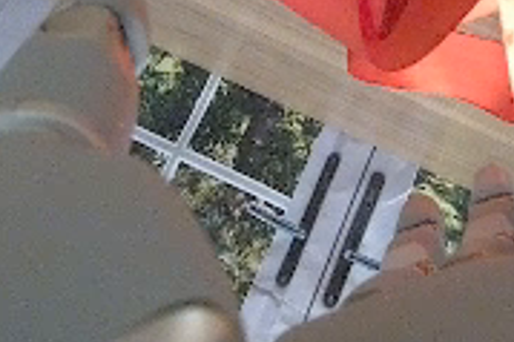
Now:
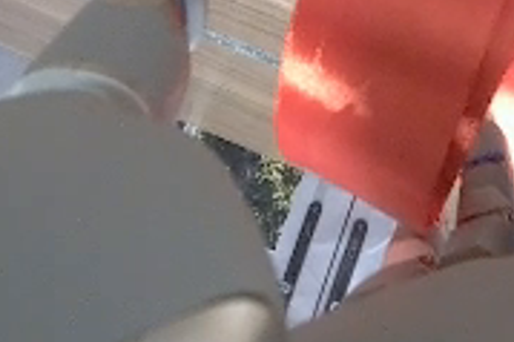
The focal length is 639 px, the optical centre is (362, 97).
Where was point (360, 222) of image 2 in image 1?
[377, 175]
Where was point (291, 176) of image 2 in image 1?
[311, 127]
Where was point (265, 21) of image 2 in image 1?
out of view
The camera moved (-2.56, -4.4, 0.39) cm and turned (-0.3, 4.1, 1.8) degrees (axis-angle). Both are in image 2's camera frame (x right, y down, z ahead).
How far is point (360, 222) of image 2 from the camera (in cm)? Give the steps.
Match in image 1: (377, 175)
Lens distortion: small, but non-square pixels can throw off triangulation
Depth by eye ≈ 61.3 cm
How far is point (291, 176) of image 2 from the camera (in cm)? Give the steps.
Match in image 1: (311, 127)
Lens distortion: small, but non-square pixels can throw off triangulation
Depth by eye ≈ 62.0 cm
